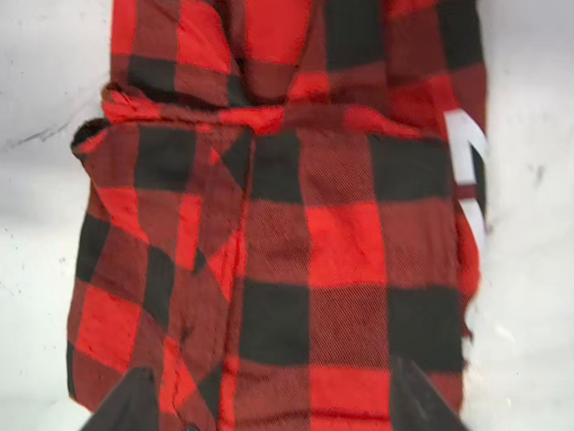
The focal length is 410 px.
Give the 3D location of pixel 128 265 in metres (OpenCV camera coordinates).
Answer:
(-0.105, 0.029, 0.276)

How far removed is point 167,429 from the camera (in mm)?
252

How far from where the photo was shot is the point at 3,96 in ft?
1.02

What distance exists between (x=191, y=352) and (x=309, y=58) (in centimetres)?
16.8

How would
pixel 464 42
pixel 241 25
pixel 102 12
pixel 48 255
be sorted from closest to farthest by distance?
1. pixel 464 42
2. pixel 241 25
3. pixel 102 12
4. pixel 48 255

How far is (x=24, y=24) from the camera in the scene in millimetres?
297

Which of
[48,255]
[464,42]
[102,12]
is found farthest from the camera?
[48,255]

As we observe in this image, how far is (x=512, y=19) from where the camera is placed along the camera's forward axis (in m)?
0.22

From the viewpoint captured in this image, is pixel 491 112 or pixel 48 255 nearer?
pixel 491 112

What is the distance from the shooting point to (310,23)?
0.23 metres

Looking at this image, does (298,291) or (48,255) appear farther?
(48,255)

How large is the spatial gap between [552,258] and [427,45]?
127 mm

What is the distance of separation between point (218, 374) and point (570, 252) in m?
0.20

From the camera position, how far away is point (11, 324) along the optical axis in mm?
343

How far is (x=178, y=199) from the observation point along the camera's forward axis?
240 millimetres

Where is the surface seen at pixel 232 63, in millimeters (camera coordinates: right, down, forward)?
(-33, -86, 240)

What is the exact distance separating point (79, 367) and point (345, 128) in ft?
0.75

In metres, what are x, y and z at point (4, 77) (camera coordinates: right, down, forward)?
(-0.226, -0.103, 0.309)

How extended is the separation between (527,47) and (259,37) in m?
0.15

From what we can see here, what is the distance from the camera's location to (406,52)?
0.22 meters

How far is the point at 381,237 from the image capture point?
0.702 ft

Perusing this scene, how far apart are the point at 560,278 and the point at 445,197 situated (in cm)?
8.8

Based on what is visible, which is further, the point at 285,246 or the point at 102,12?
the point at 102,12
